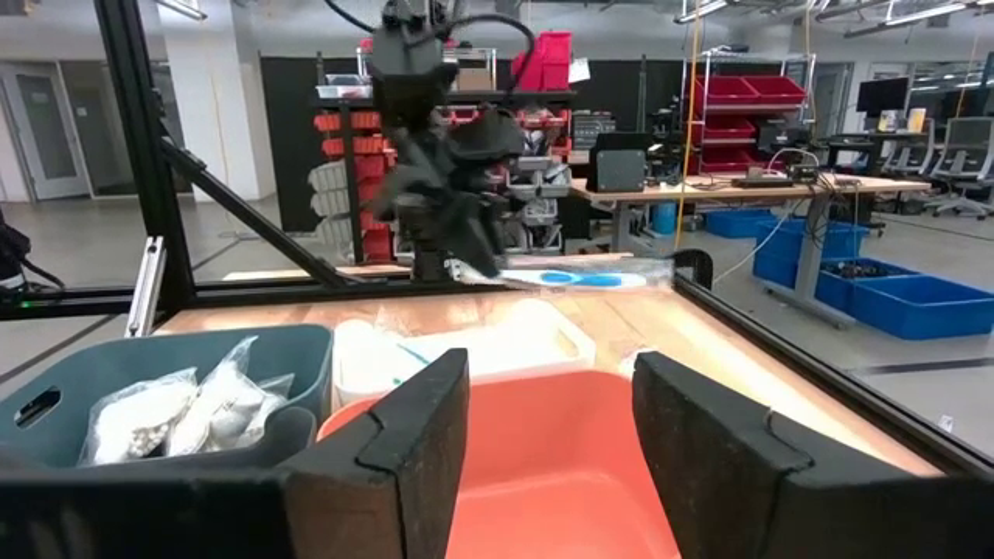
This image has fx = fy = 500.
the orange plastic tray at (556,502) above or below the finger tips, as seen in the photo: Below.
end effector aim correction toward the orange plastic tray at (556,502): 3.1 centimeters right; 22.0 centimeters down.
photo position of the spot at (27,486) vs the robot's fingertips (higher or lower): Lower.
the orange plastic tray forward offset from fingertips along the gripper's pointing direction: 18.7 centimeters.
